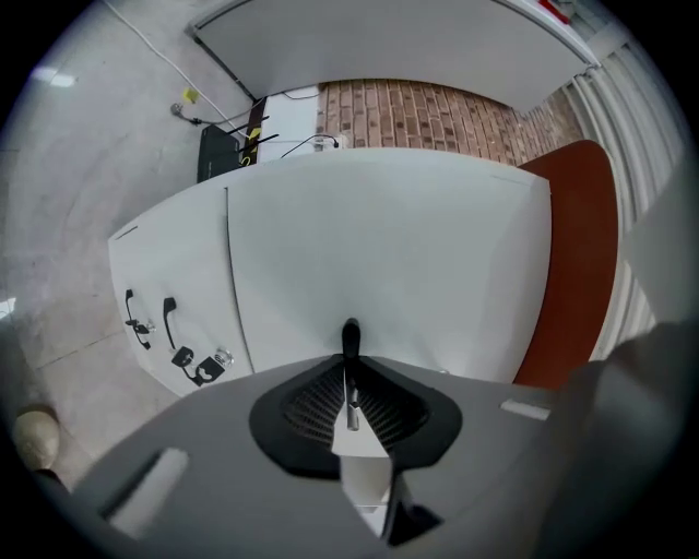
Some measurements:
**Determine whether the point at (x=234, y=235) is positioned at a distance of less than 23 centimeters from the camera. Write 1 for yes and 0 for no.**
1

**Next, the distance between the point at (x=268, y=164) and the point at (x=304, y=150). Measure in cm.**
Approximately 70.7 centimeters

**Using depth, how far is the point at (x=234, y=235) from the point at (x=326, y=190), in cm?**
Approximately 8.6 centimeters

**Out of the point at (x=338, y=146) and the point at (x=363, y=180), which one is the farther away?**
The point at (x=338, y=146)

